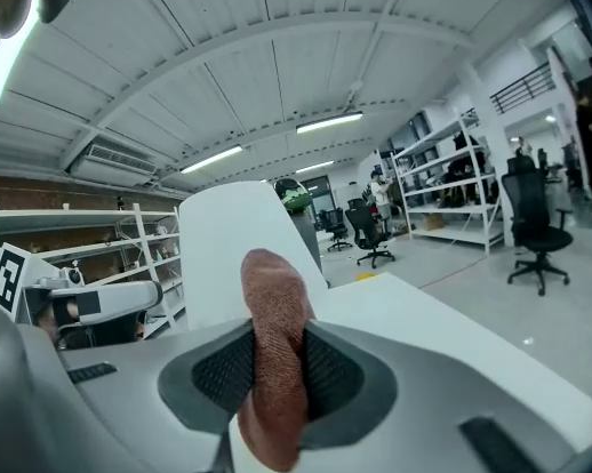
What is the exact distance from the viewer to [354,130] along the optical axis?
3.80m

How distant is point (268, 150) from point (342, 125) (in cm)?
179.9

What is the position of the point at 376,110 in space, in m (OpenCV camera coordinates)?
(1.601, -2.413, 2.768)

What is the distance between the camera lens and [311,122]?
2505 mm

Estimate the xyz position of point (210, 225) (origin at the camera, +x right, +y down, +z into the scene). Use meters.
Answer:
(-0.095, -0.012, 0.179)

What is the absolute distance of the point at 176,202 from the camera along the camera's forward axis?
3.94 m

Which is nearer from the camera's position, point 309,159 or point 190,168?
point 190,168

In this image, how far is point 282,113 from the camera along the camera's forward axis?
8.430ft

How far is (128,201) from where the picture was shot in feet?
8.11

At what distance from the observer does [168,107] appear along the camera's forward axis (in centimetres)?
154.3

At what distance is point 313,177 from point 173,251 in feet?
13.51

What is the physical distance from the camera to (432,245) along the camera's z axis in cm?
271.4

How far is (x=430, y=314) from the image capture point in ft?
1.18

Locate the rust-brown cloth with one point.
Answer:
(276, 347)

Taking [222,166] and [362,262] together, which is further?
[222,166]

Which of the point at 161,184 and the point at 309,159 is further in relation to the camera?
the point at 309,159

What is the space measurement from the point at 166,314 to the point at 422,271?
3.76 meters

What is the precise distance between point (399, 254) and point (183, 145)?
4.29 meters
